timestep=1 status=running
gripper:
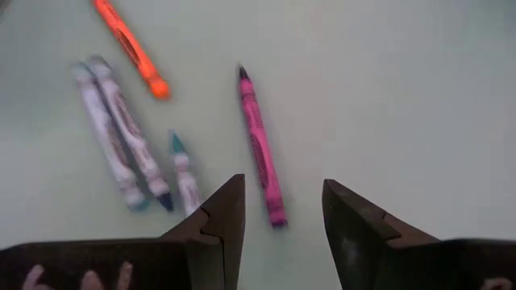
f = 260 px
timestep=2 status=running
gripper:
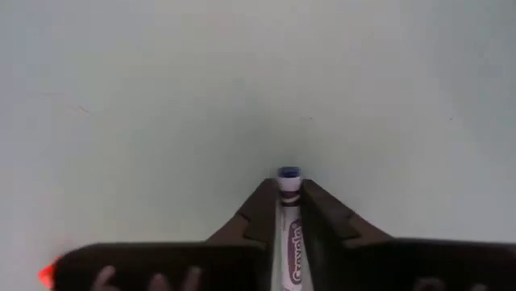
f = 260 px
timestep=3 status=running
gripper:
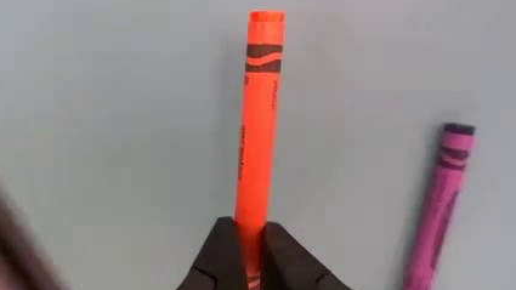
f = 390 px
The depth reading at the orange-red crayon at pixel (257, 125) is 93 millimeters.
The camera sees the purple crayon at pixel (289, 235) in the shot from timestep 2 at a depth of 97 millimeters.
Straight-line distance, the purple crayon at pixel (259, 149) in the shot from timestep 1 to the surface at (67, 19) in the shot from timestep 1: 136 millimeters.
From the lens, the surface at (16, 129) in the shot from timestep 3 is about 114 millimeters away.
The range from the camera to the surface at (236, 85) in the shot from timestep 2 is 99 millimeters.
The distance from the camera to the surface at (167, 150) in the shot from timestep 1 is 140 millimeters.
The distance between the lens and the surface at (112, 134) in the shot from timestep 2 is 100 millimeters.
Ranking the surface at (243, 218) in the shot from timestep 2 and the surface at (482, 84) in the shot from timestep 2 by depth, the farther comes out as the surface at (482, 84) in the shot from timestep 2.
